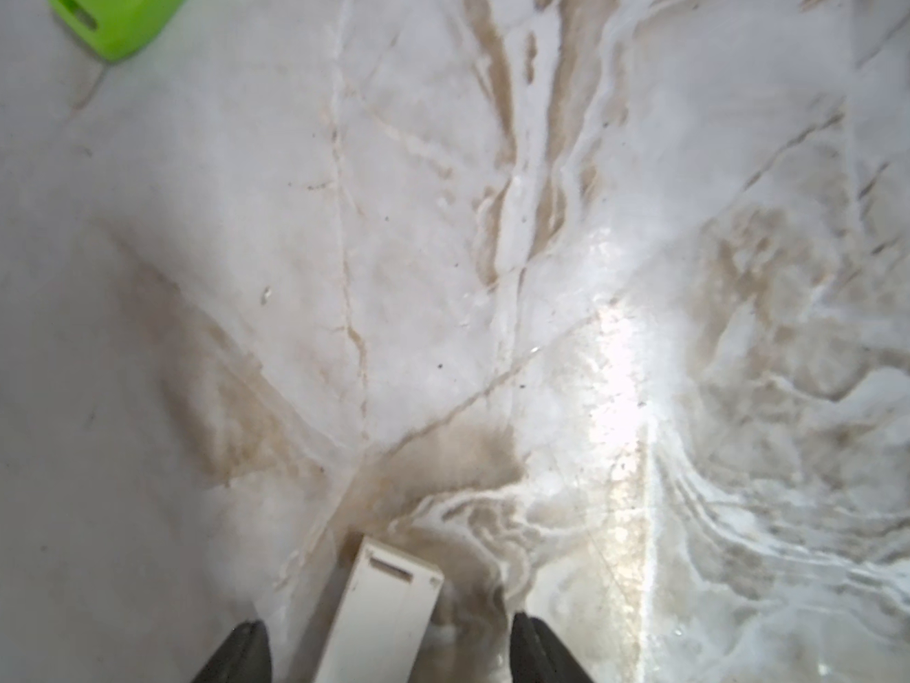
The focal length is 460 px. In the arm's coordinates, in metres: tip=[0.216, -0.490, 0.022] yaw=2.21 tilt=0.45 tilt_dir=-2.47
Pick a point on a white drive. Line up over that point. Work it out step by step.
White drive: at (367, 658)
Spot straight below the gripper: (395, 622)
Offset right in the image ≈ -0.006 m
Offset up in the image ≈ -0.008 m
Image right, in the arm's axes = (cos(yaw), sin(yaw)) = (cos(2.21), sin(2.21)) = (-0.597, 0.803)
Image up, in the arm's axes = (-sin(yaw), cos(yaw)) = (-0.803, -0.597)
Move = offset right × image right + offset up × image up = -0.006 × (-0.597, 0.803) + (-0.008) × (-0.803, -0.597) = (0.010, 0.000) m
Target = tip + move = (0.216, -0.490) + (0.010, 0.000) = (0.226, -0.490) m
Length of the move = √(0.010² + 0.000²) = 0.010 m
Lined up before the move (within 0.02 m)? 0.010 < 0.02, so yes
